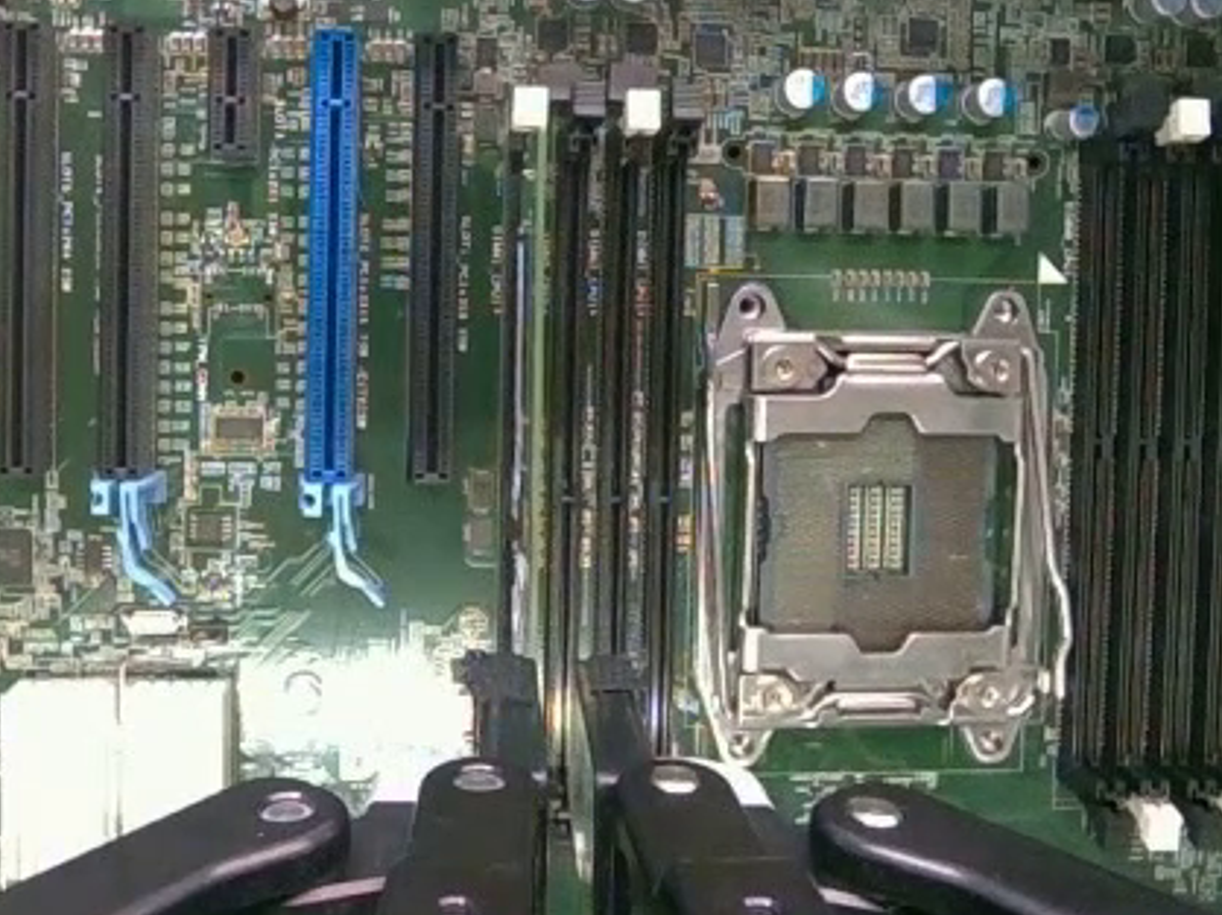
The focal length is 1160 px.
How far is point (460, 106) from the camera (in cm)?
23.8
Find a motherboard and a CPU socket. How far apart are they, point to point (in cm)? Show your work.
Motherboard: pixel (545, 247), depth: about 23.9 cm
CPU socket: pixel (875, 504), depth: about 24.5 cm
Gap in the image plane: about 8.9 cm
Depth gap = 24.5 - 23.9 = 0.6 cm
Distance = sqrt(gap in the image plane^2 + depth gap^2) = sqrt(8.9^2 + 0.6^2) = 8.9 cm
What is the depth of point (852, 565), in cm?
24.5
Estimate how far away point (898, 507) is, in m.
0.245
